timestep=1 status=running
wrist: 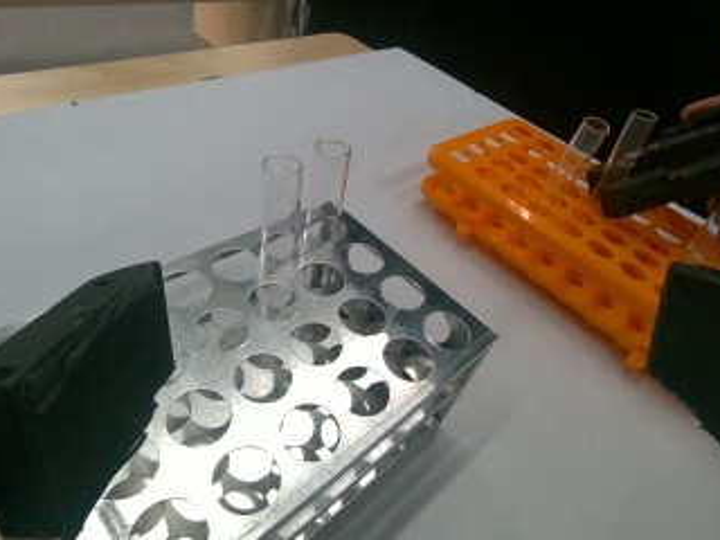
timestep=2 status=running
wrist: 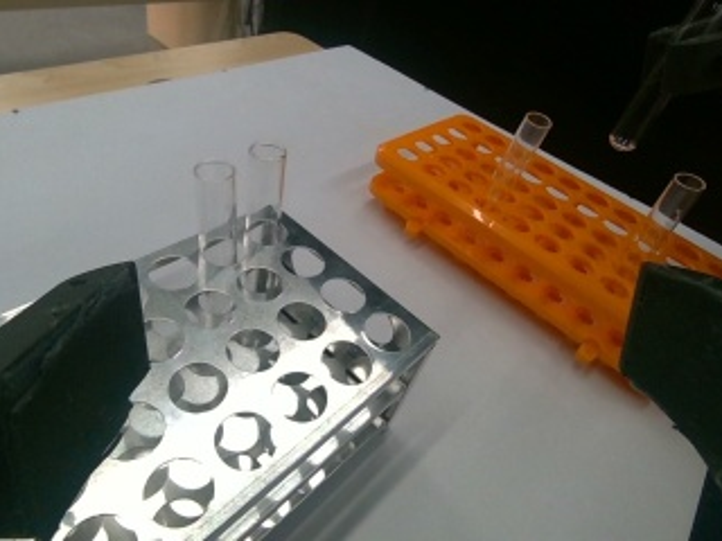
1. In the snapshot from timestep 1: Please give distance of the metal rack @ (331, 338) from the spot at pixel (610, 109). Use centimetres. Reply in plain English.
The segment joining the metal rack @ (331, 338) and the spot at pixel (610, 109) has a length of 107 cm.
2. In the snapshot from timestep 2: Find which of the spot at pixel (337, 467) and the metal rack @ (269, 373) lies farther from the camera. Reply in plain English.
Comparing the spot at pixel (337, 467) with the metal rack @ (269, 373), the object at greater depth is the spot at pixel (337, 467).
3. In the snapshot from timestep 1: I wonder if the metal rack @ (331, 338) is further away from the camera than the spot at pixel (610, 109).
No
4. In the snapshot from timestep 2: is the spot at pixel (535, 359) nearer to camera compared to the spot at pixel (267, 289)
No
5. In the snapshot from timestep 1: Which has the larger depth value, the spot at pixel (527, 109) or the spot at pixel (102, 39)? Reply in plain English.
Between the spot at pixel (527, 109) and the spot at pixel (102, 39), the object deeper in the scene is the spot at pixel (102, 39).
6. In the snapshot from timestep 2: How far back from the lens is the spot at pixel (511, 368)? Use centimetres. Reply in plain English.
The range from the camera to the spot at pixel (511, 368) is 29 cm.
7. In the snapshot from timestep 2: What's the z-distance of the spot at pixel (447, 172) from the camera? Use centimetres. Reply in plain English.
The camera is separated from the spot at pixel (447, 172) by 35 cm.
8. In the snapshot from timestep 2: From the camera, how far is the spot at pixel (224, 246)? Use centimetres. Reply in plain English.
Measured from the camera, the spot at pixel (224, 246) is 20 cm away.
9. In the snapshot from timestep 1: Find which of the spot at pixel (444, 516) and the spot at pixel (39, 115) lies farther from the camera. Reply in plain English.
Of the spot at pixel (444, 516) and the spot at pixel (39, 115), the camera is farther from the spot at pixel (39, 115).
